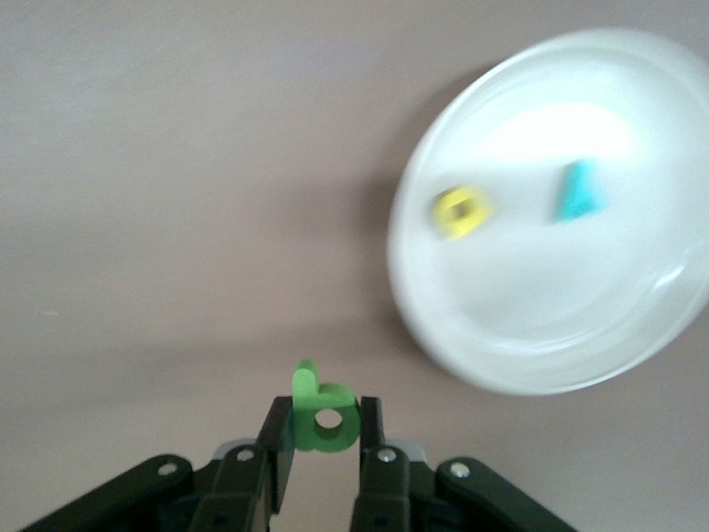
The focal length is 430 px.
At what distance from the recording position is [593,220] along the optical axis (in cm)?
25.8

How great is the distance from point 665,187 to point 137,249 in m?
0.310

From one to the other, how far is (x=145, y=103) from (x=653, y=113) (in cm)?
27.5

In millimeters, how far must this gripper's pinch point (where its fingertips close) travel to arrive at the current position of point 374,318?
110

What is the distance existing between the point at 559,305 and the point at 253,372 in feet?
0.654

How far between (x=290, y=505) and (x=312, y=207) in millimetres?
213

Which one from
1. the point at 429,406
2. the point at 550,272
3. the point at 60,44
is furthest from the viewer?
the point at 429,406

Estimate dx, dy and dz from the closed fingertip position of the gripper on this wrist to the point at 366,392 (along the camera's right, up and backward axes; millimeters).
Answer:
(17, -23, -118)

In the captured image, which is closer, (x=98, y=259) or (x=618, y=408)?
(x=98, y=259)

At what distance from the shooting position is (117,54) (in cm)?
21.4

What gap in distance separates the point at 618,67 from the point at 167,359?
0.994 feet

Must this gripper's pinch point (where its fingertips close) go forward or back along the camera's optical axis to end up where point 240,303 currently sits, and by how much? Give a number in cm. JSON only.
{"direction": "forward", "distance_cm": 9.3}

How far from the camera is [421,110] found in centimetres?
23.5

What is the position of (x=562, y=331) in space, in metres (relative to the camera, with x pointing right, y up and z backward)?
(0.132, -0.041, -0.275)

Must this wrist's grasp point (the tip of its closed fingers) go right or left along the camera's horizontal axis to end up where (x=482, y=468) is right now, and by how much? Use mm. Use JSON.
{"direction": "right", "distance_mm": 43}

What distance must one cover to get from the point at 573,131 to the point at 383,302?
0.146m

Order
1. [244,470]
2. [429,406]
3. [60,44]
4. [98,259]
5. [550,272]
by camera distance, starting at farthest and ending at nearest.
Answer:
1. [429,406]
2. [550,272]
3. [98,259]
4. [60,44]
5. [244,470]

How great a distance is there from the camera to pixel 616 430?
30.9cm

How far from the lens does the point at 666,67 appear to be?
218 mm

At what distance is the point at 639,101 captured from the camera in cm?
23.3

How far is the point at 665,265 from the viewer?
26.3cm

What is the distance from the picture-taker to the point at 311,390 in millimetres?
147

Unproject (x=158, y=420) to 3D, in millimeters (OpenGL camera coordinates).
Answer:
(-128, -98, -274)

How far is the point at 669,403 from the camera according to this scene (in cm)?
30.6

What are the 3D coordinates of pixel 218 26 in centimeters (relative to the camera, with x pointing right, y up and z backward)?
(-7.0, 12.2, -21.5)

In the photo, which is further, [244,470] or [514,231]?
[514,231]
